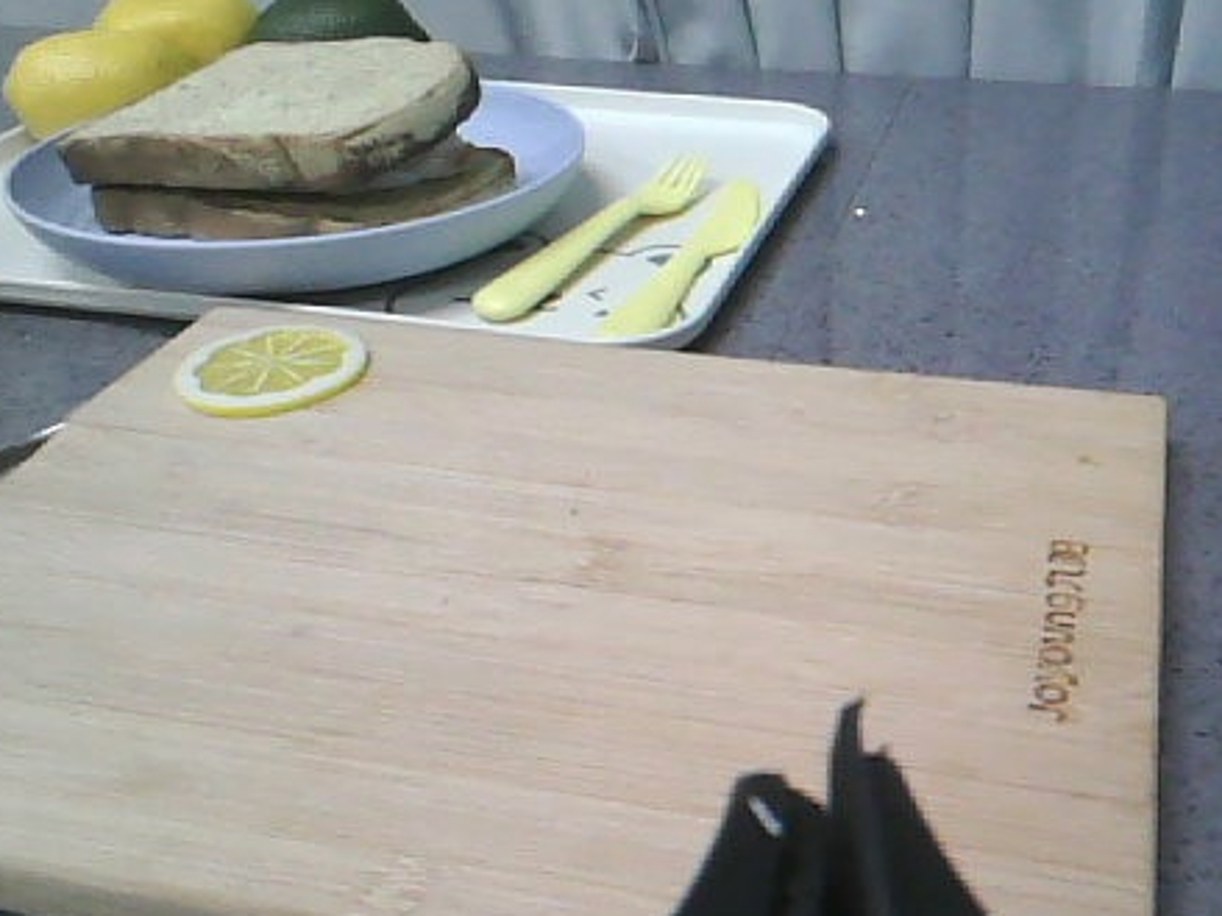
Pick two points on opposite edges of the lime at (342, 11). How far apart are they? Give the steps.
Actual span: about 6.7 cm
Opposite edges: (263, 11), (407, 11)
Span in pixels = 407 - 263 = 144 px
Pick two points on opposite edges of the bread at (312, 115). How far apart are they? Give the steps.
Actual span: about 14.4 cm
Opposite edges: (109, 115), (466, 115)
Span in pixels = 466 - 109 = 357 px
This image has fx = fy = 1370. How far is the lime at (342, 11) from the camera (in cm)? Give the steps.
Distance from the camera = focal length * actual span / span in pixels = 1370 * 6.7 / 144 = 63.7 cm
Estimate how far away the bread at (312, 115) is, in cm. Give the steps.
Distance from the camera = focal length * actual span / span in pixels = 1370 * 14.4 / 357 = 55.3 cm
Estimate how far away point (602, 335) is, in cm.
48.2
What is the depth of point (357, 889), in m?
0.272
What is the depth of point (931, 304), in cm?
52.3
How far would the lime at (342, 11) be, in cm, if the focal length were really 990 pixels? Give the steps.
Distance from the camera = focal length * actual span / span in pixels = 990 * 6.7 / 144 = 46.1 cm
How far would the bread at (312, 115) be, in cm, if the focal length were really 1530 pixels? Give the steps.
Distance from the camera = focal length * actual span / span in pixels = 1530 * 14.4 / 357 = 61.7 cm
